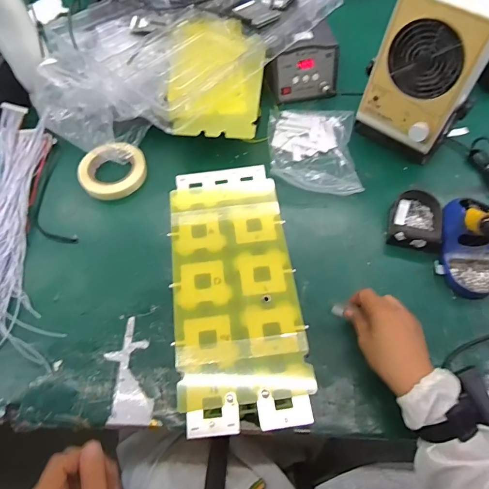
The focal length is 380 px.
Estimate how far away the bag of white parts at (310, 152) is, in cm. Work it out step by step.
Edge pixels: (269, 163), (354, 163)
True size ≈ 15.6 cm
Apparent size = 354 − 269 = 85 px
Distance from the camera = focal length × true size / apparent size = 380 × 15.6 / 85 = 69.7 cm
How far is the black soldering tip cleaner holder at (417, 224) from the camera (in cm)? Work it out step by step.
Edge pixels: (414, 189), (414, 249)
True size ≈ 9.8 cm
Apparent size = 249 − 189 = 60 px
Distance from the camera = focal length × true size / apparent size = 380 × 9.8 / 60 = 62.1 cm
